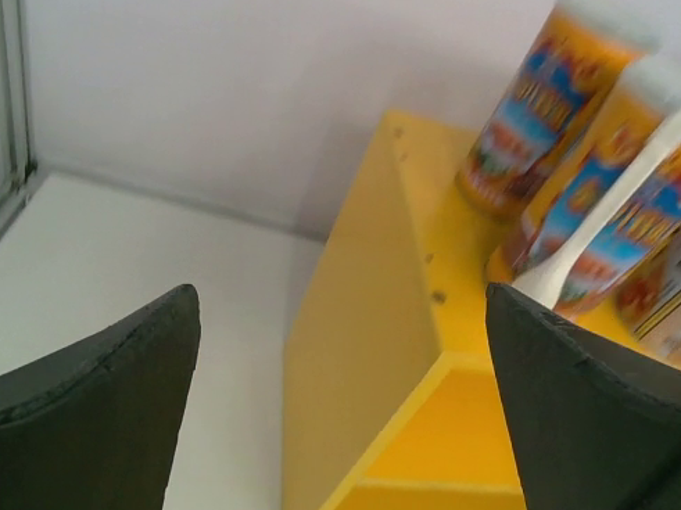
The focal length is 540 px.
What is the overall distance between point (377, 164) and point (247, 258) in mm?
372

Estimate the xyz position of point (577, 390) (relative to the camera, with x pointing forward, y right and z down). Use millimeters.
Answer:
(89, 39, 22)

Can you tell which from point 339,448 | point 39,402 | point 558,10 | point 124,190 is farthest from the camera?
point 124,190

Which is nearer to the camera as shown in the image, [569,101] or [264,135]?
[569,101]

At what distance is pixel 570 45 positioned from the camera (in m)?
0.289

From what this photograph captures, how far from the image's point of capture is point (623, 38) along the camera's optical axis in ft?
0.914

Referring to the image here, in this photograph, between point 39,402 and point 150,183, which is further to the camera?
point 150,183

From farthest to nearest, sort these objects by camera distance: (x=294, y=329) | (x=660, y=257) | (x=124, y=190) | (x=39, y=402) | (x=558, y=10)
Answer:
1. (x=124, y=190)
2. (x=294, y=329)
3. (x=660, y=257)
4. (x=558, y=10)
5. (x=39, y=402)

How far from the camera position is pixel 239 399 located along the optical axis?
0.608 m

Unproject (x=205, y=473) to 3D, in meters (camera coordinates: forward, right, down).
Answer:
(0.543, -0.133, 0.216)

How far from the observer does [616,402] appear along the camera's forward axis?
0.076m

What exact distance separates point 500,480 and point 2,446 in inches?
16.35

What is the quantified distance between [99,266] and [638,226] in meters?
0.611

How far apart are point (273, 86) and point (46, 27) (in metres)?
0.280

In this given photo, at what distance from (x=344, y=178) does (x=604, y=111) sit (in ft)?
1.821

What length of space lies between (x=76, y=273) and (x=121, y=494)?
24.47 inches

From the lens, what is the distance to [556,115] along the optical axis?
0.310 m

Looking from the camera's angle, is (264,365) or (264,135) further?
(264,135)

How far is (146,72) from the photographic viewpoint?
0.677 metres

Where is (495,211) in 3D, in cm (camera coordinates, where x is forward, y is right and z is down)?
(36.7, 10.6, -3.0)

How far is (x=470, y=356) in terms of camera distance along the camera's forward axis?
28.1cm

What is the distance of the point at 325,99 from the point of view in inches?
27.27

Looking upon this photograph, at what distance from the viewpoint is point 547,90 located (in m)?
0.307
